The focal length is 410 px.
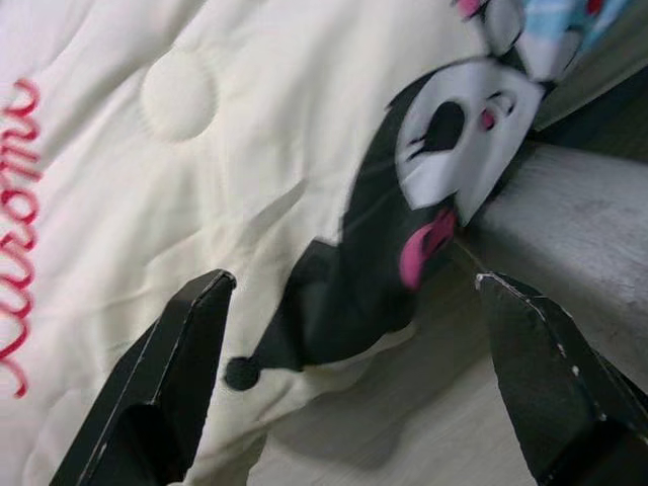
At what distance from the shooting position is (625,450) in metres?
0.06

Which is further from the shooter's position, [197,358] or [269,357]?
[269,357]

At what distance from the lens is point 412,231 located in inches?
6.32

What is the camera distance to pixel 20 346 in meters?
0.15

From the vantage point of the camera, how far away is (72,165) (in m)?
0.15

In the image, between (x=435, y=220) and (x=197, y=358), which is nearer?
(x=197, y=358)

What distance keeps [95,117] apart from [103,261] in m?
0.05

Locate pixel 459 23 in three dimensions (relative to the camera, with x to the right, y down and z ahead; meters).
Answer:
(0.047, -0.078, 0.147)

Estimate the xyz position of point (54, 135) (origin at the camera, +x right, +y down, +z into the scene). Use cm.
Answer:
(-10.2, -3.9, 15.2)

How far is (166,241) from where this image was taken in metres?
0.15

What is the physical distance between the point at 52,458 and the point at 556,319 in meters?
0.19

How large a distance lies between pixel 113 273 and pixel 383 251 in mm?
100

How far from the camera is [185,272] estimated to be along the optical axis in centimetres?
15.2

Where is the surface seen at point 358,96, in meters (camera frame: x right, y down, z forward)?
(0.011, -0.052, 0.147)

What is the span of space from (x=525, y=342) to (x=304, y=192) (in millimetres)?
92

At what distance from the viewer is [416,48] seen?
148 mm

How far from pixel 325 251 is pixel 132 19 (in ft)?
0.36

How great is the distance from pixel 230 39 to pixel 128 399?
127mm

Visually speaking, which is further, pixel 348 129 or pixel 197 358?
pixel 348 129

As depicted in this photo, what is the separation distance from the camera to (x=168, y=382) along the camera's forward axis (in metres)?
0.07

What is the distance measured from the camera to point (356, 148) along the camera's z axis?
0.15m
